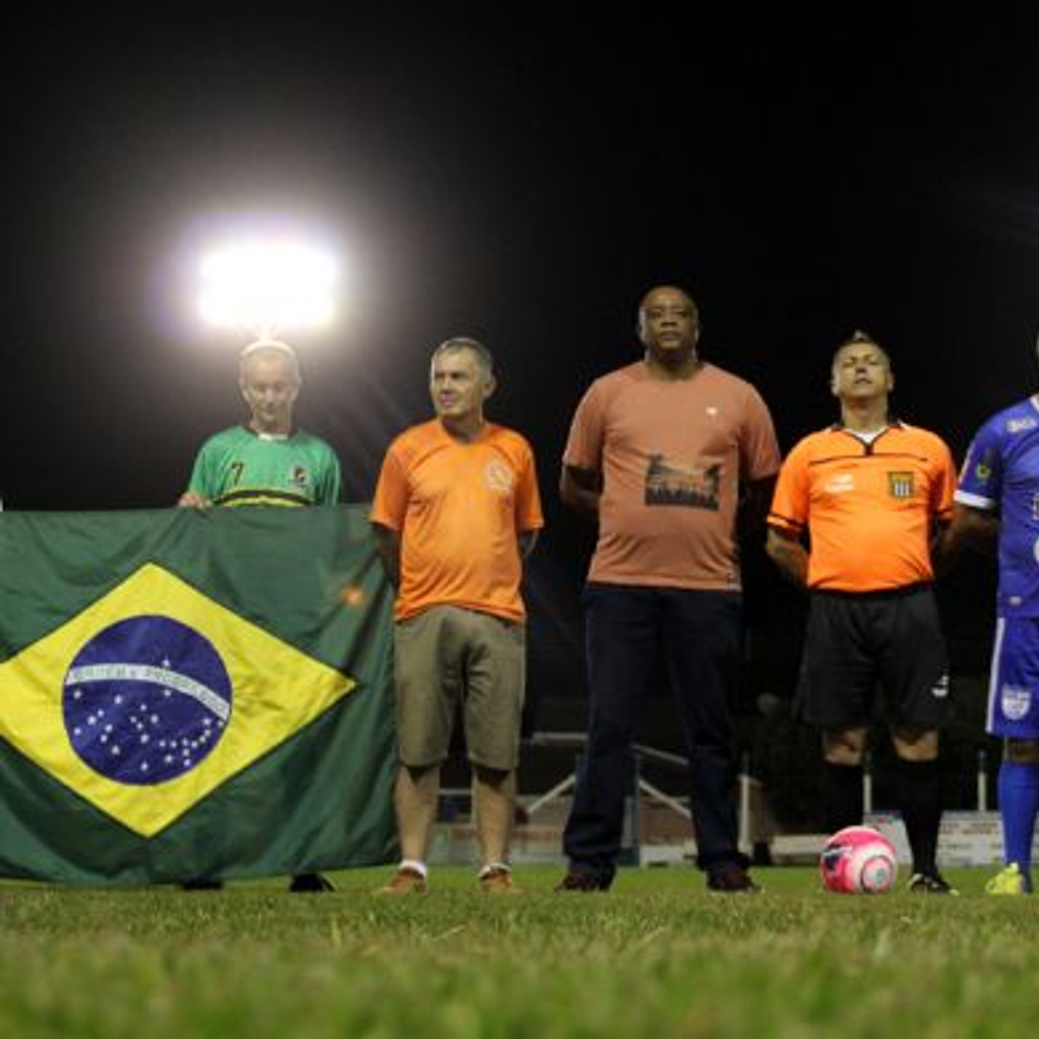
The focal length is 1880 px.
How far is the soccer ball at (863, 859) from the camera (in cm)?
591.4
